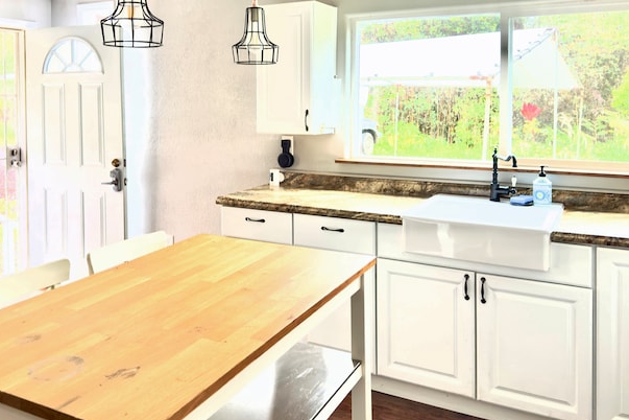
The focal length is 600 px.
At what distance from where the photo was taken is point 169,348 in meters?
1.38

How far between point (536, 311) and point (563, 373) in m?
0.28

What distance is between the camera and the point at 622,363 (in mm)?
2397

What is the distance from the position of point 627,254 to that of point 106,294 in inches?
75.2

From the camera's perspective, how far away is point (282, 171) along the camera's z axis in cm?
375

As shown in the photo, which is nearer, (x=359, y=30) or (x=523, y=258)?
(x=523, y=258)

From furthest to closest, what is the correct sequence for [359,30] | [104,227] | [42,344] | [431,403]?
[104,227], [359,30], [431,403], [42,344]

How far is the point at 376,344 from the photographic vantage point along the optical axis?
9.60 ft

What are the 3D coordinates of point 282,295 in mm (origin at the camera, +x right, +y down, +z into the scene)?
(-94, 248, 1751)

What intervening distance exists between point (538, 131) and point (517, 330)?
112 centimetres

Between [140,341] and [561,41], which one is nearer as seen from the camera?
[140,341]

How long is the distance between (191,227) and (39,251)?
1232mm

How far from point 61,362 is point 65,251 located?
10.8 ft

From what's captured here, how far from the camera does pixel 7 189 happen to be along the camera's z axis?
14.4ft

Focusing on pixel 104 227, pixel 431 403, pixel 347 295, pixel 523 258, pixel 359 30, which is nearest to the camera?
pixel 347 295

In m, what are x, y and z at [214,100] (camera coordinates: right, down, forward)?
(-0.66, -0.72, 3.95)

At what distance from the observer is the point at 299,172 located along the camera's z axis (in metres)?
3.71

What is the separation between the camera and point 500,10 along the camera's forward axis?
10.2 feet

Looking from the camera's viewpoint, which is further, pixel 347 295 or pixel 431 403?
pixel 431 403

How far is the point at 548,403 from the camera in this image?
2.56m

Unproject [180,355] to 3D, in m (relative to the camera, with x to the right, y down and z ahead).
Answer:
(-0.30, 0.32, 1.34)

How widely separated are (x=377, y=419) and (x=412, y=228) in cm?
91

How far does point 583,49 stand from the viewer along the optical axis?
9.77 ft
